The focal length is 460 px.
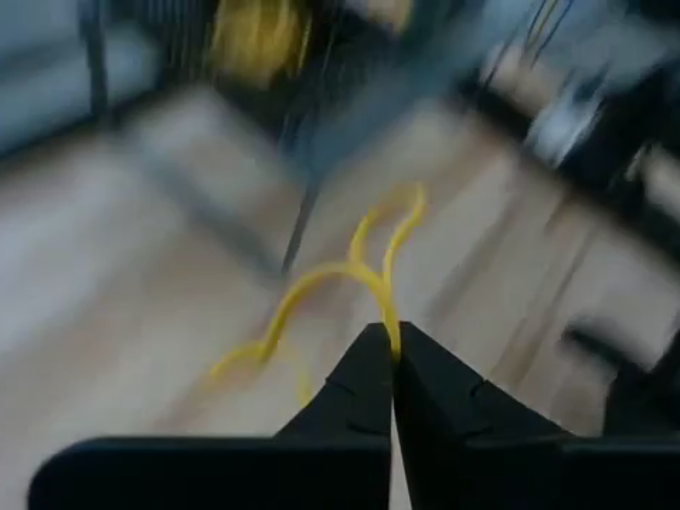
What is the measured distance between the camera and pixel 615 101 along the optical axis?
1.529 feet

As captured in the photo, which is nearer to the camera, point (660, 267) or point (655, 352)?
point (655, 352)

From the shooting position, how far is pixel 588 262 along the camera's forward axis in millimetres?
440

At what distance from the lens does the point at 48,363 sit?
11.19 inches

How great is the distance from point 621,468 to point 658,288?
0.505 meters

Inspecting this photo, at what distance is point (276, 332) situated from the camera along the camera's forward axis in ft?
1.083

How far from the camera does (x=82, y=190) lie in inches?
13.72

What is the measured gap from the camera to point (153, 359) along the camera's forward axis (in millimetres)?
301

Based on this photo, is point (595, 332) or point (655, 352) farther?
point (655, 352)

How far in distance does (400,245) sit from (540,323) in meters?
0.139

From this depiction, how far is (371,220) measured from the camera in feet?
1.315

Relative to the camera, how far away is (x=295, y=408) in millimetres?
307

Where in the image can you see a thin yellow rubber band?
(383, 295)

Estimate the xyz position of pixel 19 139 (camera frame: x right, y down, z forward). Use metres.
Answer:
(-0.247, -0.089, 0.356)

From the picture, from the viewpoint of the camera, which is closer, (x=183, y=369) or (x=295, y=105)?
(x=295, y=105)

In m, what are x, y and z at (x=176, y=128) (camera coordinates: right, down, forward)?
(-0.141, -0.109, 0.399)

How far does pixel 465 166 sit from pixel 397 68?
195 mm

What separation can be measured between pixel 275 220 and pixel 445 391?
319 millimetres
